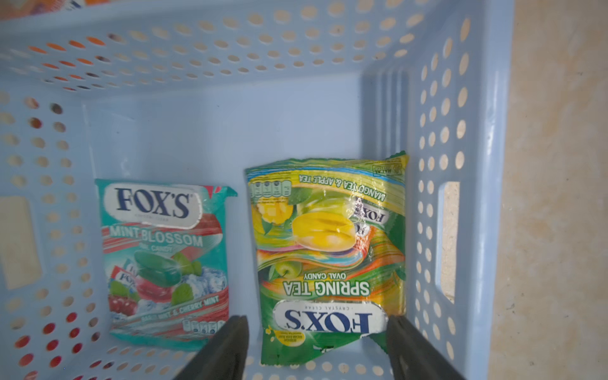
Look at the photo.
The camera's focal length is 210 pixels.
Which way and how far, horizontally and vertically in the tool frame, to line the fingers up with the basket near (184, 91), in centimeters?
Left by 10.6 centimeters, up by 8.3 centimeters

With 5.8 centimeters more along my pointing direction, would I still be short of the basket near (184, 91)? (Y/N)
Y

